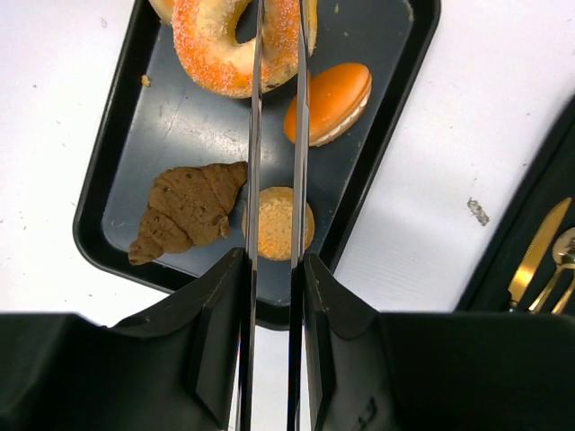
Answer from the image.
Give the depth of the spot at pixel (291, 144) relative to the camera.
33cm
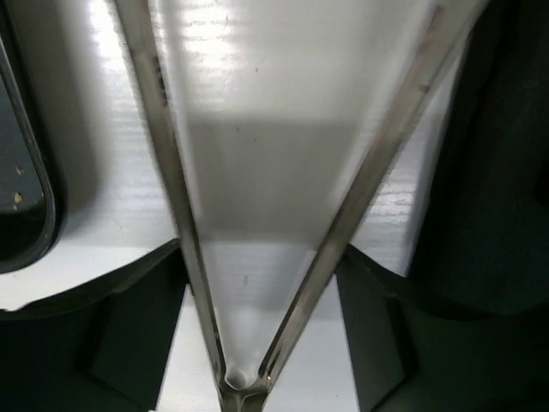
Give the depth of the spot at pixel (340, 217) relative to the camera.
14cm
